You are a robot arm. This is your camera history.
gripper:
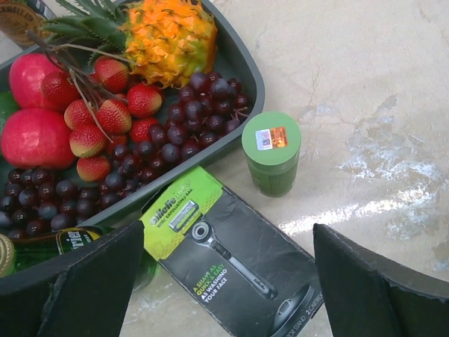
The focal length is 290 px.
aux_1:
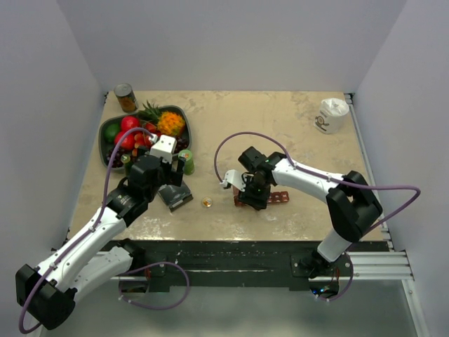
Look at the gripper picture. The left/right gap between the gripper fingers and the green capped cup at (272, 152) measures three centimetres to the right.
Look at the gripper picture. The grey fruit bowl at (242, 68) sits twenty-four centimetres from the gripper's fingertips.
